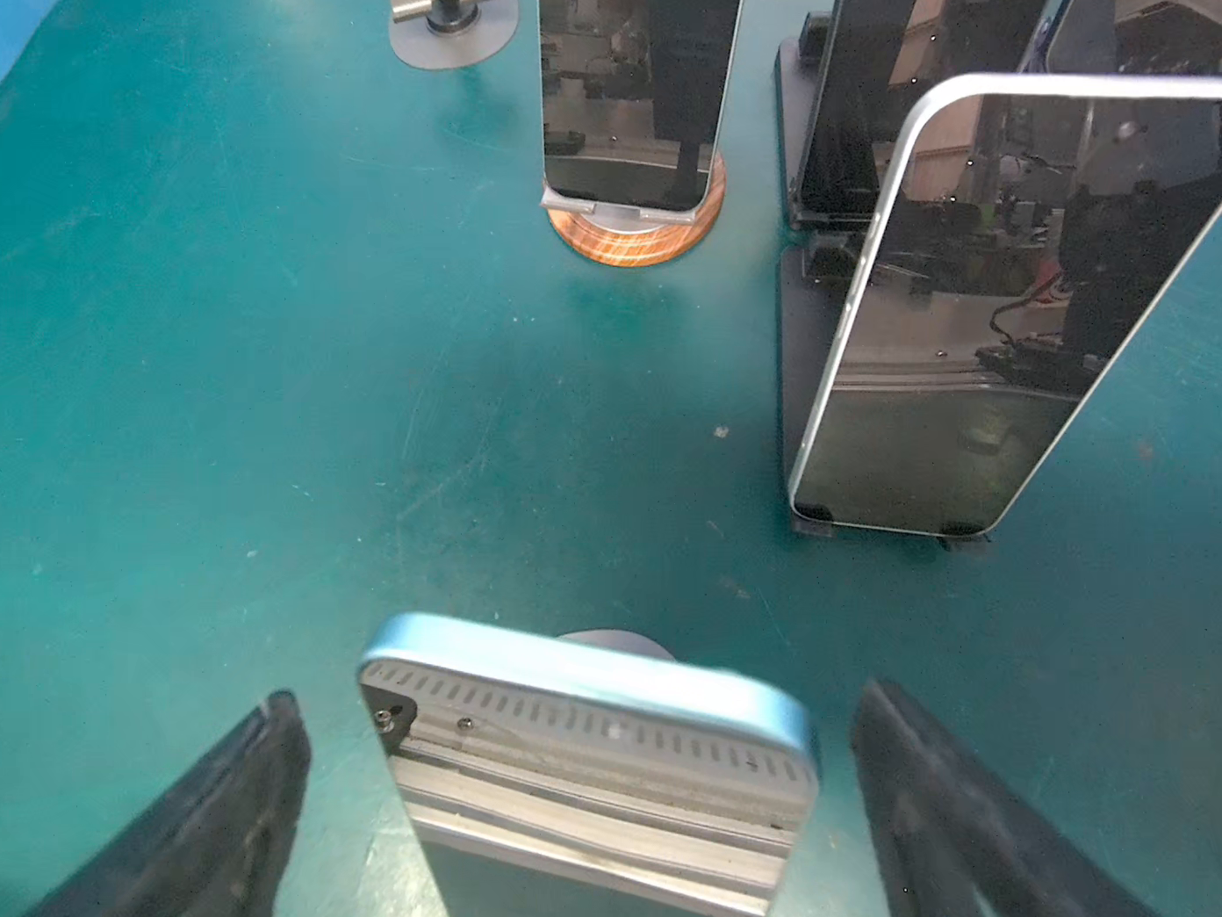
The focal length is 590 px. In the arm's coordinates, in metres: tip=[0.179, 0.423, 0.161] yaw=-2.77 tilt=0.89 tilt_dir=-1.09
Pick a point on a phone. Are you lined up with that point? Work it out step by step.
Phone: at (1058, 187)
Where the gripper would land if it went straight down: (561, 720)
Gap right in the picture ≈ 0.113 m
Gap up in the picture ≈ 0.101 m
Picture right, in the arm's axes = (cos(yaw), sin(yaw)) = (cos(-2.77), sin(-2.77)) = (-0.932, -0.363)
Picture up, in the arm's axes = (-sin(yaw), cos(yaw)) = (0.363, -0.932)
Move = gap right · picture right + gap up · picture up = 0.113 · (-0.932, -0.363) + 0.101 · (0.363, -0.932) = (-0.069, -0.135) m
New position = tip + move = (0.179, 0.423) + (-0.069, -0.135) = (0.110, 0.288) m
Length of the move = √((-0.069)² + (-0.135)²) = 0.152 m
Lined up (within 0.02 m)? 0.152 ≥ 0.02, so no
